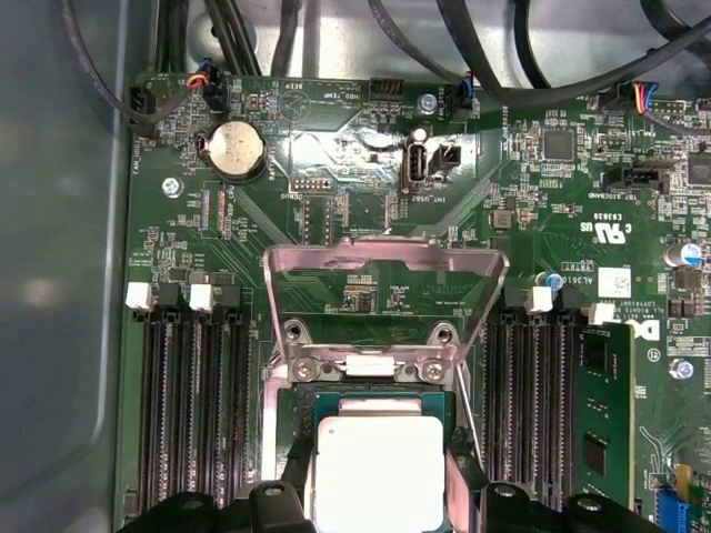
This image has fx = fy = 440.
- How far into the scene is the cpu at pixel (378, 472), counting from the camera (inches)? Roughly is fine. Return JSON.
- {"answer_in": 5}
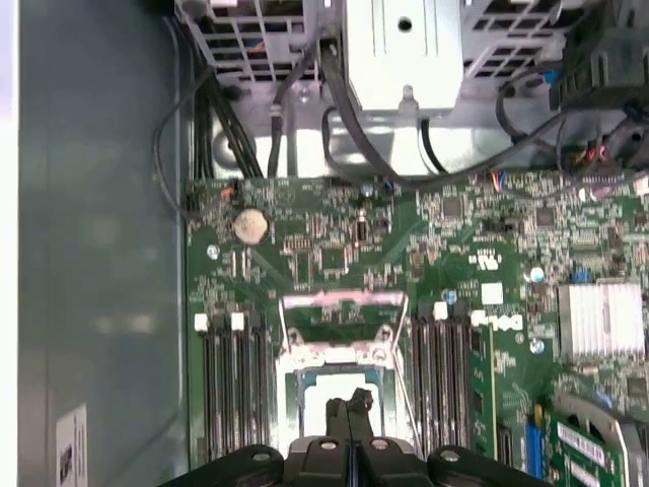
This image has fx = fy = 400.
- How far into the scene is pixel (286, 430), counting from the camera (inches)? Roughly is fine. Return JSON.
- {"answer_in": 9}
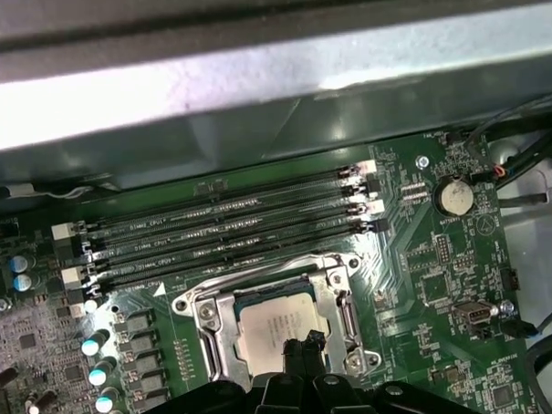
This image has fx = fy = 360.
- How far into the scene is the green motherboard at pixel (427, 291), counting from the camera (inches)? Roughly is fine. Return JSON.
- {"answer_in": 8}
